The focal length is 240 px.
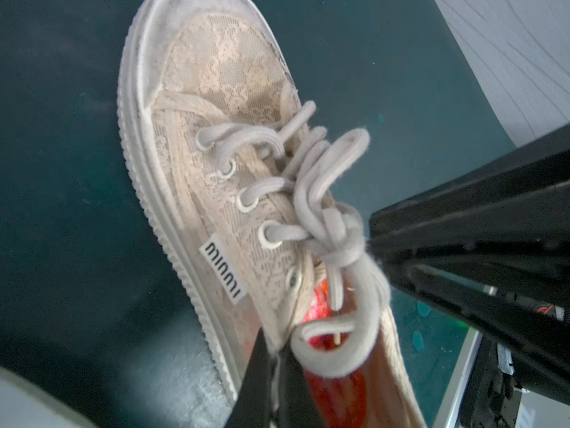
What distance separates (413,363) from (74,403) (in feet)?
0.767

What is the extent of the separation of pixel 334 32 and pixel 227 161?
190 mm

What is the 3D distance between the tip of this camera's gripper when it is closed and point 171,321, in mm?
67

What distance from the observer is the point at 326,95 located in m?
0.203

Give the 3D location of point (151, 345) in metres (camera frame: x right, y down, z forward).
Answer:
(-0.070, 0.064, 0.123)

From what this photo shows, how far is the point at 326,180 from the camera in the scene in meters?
0.095

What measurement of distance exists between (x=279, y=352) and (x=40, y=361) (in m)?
0.111

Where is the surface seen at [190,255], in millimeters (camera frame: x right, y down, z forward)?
(-42, 17, 103)

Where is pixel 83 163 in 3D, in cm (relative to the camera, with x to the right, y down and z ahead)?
(-10.3, -2.4, 11.8)

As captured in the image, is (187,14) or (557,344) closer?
(557,344)

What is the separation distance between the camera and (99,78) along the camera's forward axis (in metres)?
0.126

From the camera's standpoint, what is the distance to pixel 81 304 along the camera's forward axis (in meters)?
0.111

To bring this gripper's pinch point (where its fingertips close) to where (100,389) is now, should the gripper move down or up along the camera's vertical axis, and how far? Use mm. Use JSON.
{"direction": "down", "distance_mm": 29}

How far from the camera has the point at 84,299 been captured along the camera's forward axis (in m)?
0.112

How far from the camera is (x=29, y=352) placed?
101 millimetres

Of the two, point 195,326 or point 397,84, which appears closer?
point 195,326

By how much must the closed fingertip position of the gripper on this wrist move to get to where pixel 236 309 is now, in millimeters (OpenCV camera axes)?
(-16, -13, 1)

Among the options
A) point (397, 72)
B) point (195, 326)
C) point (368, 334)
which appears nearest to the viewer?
point (368, 334)

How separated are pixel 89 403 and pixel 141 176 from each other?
0.335 ft

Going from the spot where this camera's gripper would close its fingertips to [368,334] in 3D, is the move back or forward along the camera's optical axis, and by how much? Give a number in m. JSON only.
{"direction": "back", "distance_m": 0.023}

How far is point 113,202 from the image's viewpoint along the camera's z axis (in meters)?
0.122

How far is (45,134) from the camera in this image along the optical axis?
0.112 meters

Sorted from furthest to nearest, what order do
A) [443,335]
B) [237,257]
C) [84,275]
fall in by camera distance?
[443,335] > [84,275] > [237,257]

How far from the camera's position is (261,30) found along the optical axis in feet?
0.399

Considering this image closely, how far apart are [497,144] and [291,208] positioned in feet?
1.270

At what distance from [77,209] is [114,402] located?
0.090 meters
